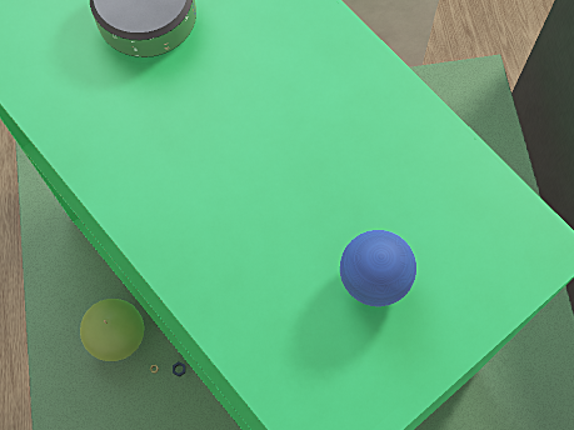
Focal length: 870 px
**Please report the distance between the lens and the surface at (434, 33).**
224.5cm.

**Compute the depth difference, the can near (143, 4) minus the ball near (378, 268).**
10.5cm.

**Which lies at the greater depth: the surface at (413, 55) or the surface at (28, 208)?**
The surface at (413, 55).

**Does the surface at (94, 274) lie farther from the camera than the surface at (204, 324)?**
Yes.

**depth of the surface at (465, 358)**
64.3cm.

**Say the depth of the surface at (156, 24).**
70.9cm.

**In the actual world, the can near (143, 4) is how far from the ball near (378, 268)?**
29.6cm.

